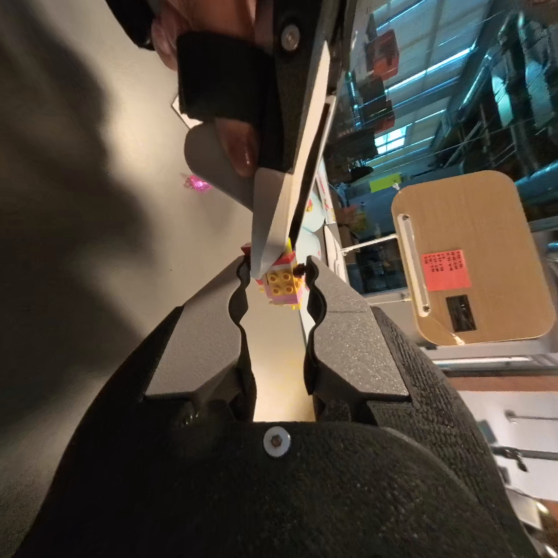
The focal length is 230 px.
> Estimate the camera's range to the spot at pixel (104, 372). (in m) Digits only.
0.103
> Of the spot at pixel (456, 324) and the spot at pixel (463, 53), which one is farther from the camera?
spot at pixel (463, 53)
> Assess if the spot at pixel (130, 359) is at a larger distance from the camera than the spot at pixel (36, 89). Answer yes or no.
No.
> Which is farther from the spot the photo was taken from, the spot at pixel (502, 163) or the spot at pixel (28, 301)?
spot at pixel (502, 163)
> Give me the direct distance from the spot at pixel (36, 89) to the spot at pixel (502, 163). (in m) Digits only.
5.712
